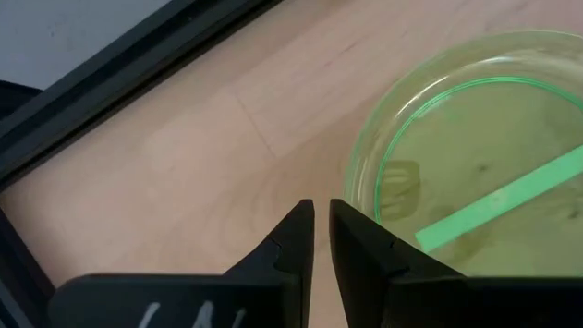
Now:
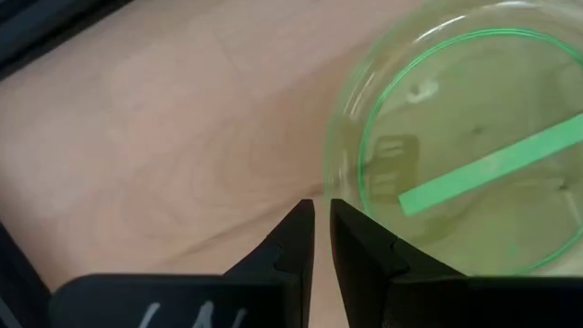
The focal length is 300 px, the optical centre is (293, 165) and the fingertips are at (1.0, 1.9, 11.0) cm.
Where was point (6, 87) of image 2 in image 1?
[57, 161]
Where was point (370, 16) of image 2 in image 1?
[377, 73]
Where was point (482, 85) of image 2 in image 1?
[483, 126]
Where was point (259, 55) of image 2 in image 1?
[278, 117]
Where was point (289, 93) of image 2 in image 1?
[307, 148]
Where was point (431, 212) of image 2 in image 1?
[446, 248]
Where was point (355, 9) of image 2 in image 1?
[363, 69]
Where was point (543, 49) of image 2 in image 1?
[537, 93]
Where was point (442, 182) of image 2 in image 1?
[454, 218]
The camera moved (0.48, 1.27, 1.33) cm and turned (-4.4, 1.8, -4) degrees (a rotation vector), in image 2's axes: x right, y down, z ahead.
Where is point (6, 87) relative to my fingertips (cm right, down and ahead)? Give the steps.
In image 1: (57, 161)
Lens distortion: small
With the camera's turn undone = (57, 161) rotated by (4.4, -1.8, 4) degrees = (42, 120)
Shift in x = 42 − 6 = 36 px
Pixels from centre = 42 − 293 = -251 px
Depth = (focal length × move right − pixels from centre × move ahead) ÷ shift = (300 × 0.48 − (-251) × 1.33) ÷ 36 = (144 − (-333.83)) ÷ 36 = 477.83 ÷ 36 = 13.3 cm
Right of the camera ≈ -12.9 cm
Down from the camera ≈ -3.5 cm
Offset = (right, down, depth) − fingertips = (-12.9, -3.5, 13.3) − (1.0, 1.9, 11.0) = (-13.9, -5.4, 2.3) cm
Would closing now pinch that exact spot? no
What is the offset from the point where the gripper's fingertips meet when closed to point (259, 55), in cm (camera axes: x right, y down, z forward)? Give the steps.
In image 1: (278, 117)
Lens distortion: small
With the camera's turn undone = (278, 117) rotated by (4.4, -1.8, 4) degrees = (272, 92)
Shift in y = 92 − 55 = 37 px
Pixels from centre = 92 − 165 = -73 px
Depth = (focal length × move down − pixels from centre × move ahead) ÷ shift = (300 × 1.27 − (-73) × 1.33) ÷ 37 = (381 − (-97.09)) ÷ 37 = 478.09 ÷ 37 = 12.9 cm
Right of the camera = (x − centre x) × depth ÷ focal length = (259 − 293) × 12.9 ÷ 300 = -1.5 cm
Down from the camera = (y − centre y) × depth ÷ focal length = (55 − 165) × 12.9 ÷ 300 = -4.7 cm
Offset = (right, down, depth) − fingertips = (-1.5, -4.7, 12.9) − (1.0, 1.9, 11.0) = (-2.5, -6.6, 1.9) cm
Would closing now pinch that exact spot? no
